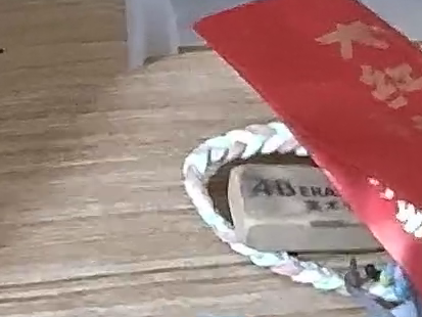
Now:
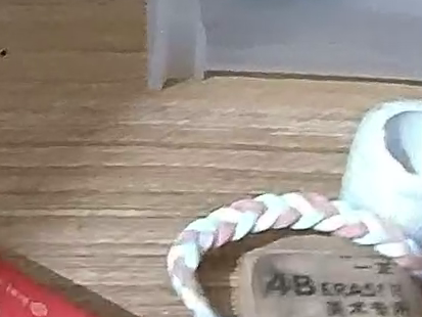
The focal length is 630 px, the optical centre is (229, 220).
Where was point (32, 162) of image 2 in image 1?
[34, 130]
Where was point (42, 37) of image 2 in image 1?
[31, 36]
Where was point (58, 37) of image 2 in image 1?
[46, 35]
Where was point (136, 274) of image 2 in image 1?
[139, 203]
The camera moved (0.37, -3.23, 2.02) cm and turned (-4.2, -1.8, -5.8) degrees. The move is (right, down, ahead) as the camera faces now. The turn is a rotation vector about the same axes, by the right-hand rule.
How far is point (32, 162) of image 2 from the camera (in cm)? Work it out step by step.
Match in image 1: (34, 130)
Lens distortion: too large to triangulate
Estimated depth ≈ 17.1 cm
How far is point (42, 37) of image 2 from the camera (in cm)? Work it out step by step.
Match in image 1: (31, 36)
Lens distortion: too large to triangulate
Estimated depth ≈ 20.8 cm
